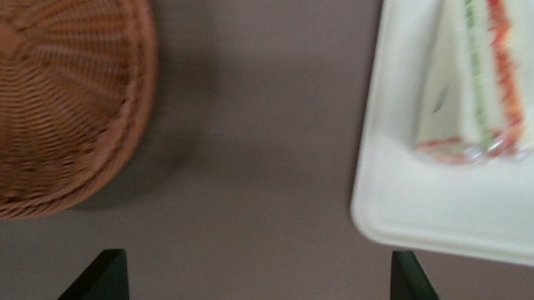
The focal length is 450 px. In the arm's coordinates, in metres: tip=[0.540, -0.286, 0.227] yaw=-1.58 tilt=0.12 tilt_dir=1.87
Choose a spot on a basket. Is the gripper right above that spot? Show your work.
Basket: pixel (40, 39)
Going straight down, the gripper lands at: (310, 120)
Offset right in the image ≈ -0.227 m
Offset up in the image ≈ 0.071 m
Image right, in the arm's axes = (cos(yaw), sin(yaw)) = (cos(-1.58), sin(-1.58)) = (-0.009, -1.000)
Image up, in the arm's axes = (-sin(yaw), cos(yaw)) = (1.000, -0.009)
Move = offset right × image right + offset up × image up = -0.227 × (-0.009, -1.000) + 0.071 × (1.000, -0.009) = (0.073, 0.226) m
Target = tip + move = (0.540, -0.286) + (0.073, 0.226) = (0.613, -0.060) m
Length of the move = √(0.073² + 0.226²) = 0.237 m
Lined up (within 0.02 m)? 0.237 ≥ 0.02, so no
